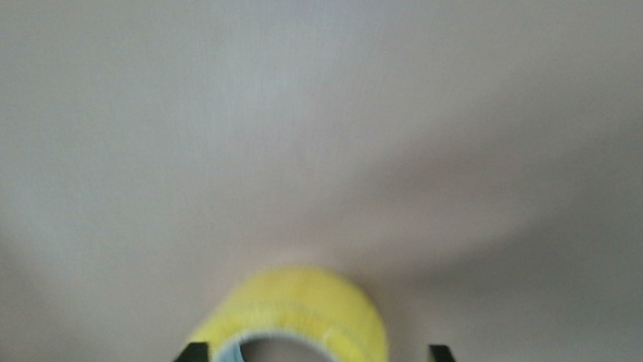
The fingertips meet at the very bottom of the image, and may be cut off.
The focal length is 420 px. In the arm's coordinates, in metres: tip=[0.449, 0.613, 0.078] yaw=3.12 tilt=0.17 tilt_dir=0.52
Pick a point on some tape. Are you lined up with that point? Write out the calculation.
Tape: at (325, 324)
Spot straight below the gripper: (338, 313)
Offset right in the image ≈ -0.005 m
Offset up in the image ≈ -0.002 m
Image right, in the arm's axes = (cos(yaw), sin(yaw)) = (cos(3.12), sin(3.12)) = (-1.000, 0.022)
Image up, in the arm's axes = (-sin(yaw), cos(yaw)) = (-0.022, -1.000)
Move = offset right × image right + offset up × image up = -0.005 × (-1.000, 0.022) + (-0.002) × (-0.022, -1.000) = (0.005, 0.002) m
Target = tip + move = (0.449, 0.613) + (0.005, 0.002) = (0.454, 0.615) m
Length of the move = √(0.005² + 0.002²) = 0.005 m
Lined up (within 0.02 m)? 0.005 < 0.02, so yes
